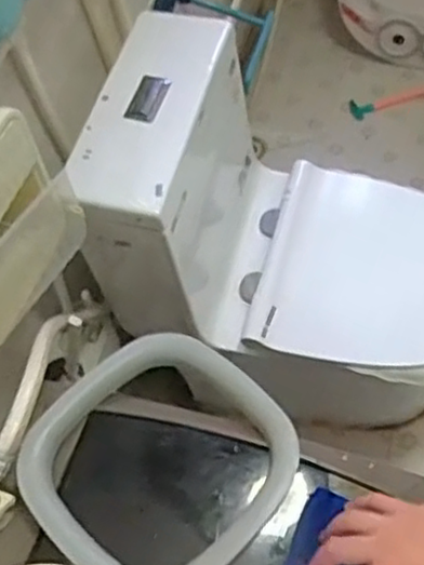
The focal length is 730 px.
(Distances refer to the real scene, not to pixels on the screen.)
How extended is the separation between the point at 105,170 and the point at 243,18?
709 millimetres

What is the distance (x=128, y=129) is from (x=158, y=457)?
19.40 inches

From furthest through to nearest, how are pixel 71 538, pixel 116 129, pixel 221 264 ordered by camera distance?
pixel 221 264 > pixel 116 129 > pixel 71 538

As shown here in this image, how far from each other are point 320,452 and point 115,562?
0.694 feet

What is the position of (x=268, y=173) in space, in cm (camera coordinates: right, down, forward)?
(11.0, -21.1, 140.0)

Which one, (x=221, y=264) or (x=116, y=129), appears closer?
(x=116, y=129)

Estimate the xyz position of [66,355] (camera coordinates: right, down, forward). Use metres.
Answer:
(-0.242, 0.122, 1.257)

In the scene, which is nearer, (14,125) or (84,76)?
(14,125)

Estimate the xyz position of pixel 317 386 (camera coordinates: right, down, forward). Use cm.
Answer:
(21.9, 21.5, 151.6)

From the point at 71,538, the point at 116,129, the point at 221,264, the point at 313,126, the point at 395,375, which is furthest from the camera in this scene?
the point at 313,126

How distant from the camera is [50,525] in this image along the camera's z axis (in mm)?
663

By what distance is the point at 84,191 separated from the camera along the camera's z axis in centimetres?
102.2

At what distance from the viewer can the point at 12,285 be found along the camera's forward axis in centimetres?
85.1

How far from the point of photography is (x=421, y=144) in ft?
6.208

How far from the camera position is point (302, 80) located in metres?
1.980

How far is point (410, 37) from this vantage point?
6.425 ft

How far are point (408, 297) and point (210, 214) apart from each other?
15.02 inches

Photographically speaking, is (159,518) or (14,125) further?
(14,125)

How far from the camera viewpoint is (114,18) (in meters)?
1.225

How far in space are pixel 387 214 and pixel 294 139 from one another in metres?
0.722

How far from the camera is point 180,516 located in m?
0.681

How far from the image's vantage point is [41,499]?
677 millimetres

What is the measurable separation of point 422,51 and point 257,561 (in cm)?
167.7
